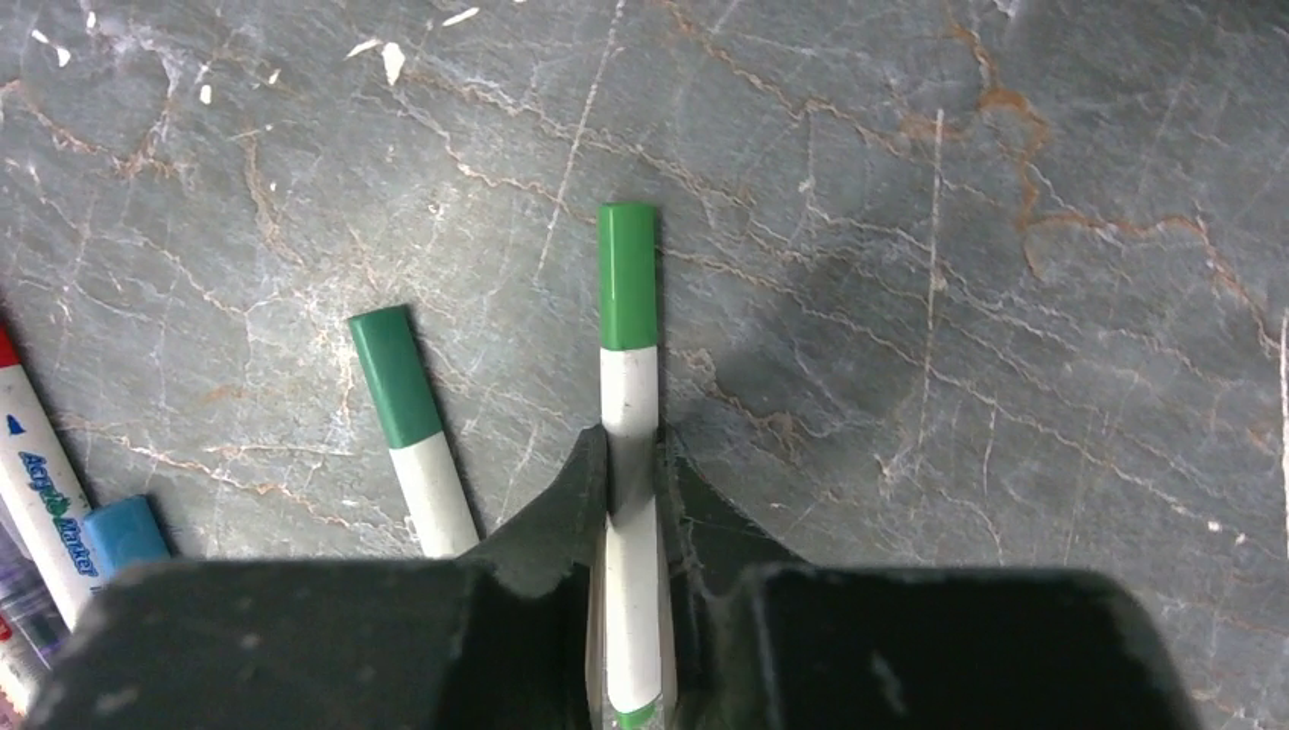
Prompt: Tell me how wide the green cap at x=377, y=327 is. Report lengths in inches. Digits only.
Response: 0.5

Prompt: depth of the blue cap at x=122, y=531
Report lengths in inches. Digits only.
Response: 6.0

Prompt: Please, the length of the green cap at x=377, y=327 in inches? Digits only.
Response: 1.2

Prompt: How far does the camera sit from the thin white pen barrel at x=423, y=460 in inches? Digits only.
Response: 5.9

